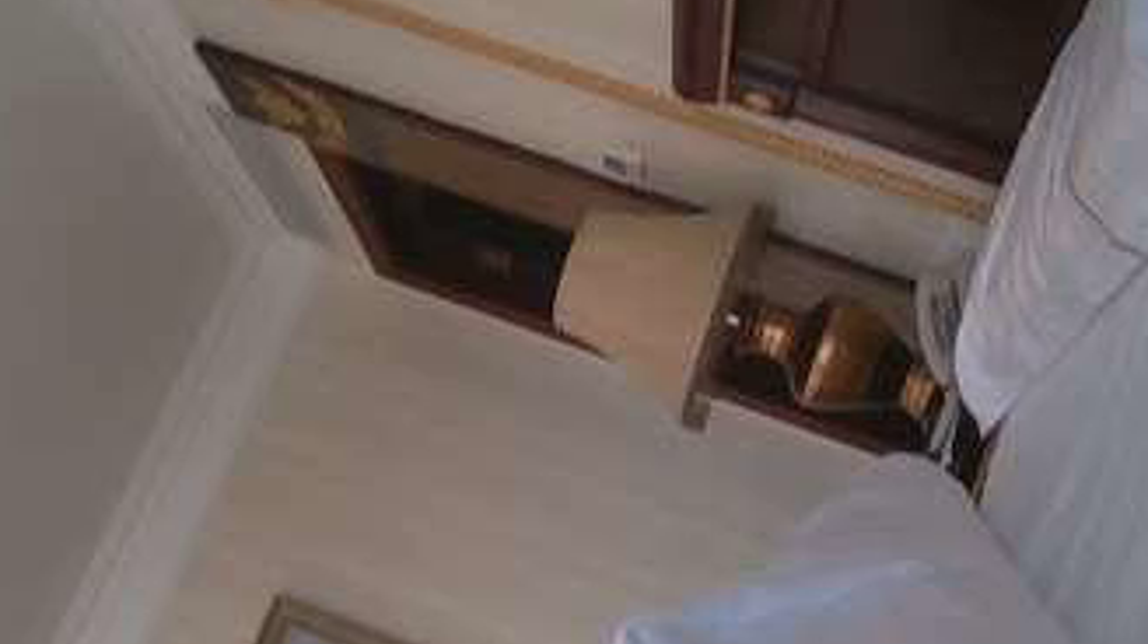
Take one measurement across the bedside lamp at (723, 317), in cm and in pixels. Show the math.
Physical size: about 60.9 cm
Edges: (554, 310), (890, 325)
Size in pixels = sqrt((890 - 554)^2 + (325 - 310)^2) = 336 px
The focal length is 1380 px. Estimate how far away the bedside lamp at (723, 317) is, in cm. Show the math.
Distance = focal length * physical size / size in pixels = 1380 * 60.9 / 336 = 250.1 cm
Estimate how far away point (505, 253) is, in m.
3.65
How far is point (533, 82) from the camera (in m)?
2.41
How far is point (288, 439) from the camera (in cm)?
379.3
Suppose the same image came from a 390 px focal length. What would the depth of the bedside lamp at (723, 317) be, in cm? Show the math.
Distance = focal length * physical size / size in pixels = 390 * 60.9 / 336 = 70.7 cm
